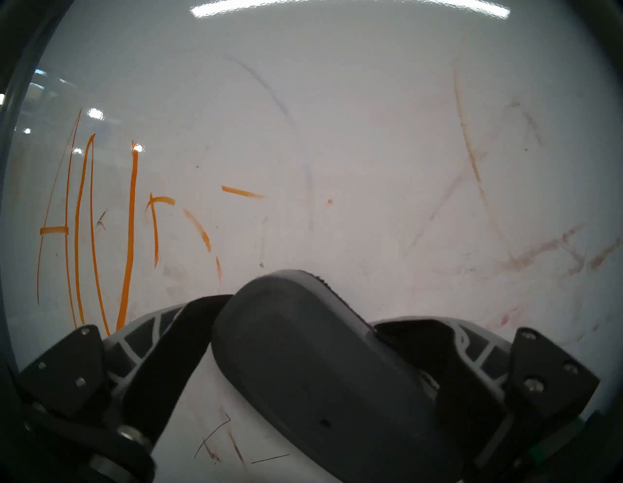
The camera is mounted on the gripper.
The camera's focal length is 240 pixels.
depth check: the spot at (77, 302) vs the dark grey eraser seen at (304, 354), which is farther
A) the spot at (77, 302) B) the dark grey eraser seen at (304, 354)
A) the spot at (77, 302)
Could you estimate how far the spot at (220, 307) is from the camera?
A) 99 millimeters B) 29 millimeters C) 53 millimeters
A) 99 millimeters
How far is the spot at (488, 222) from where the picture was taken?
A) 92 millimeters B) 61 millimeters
A) 92 millimeters
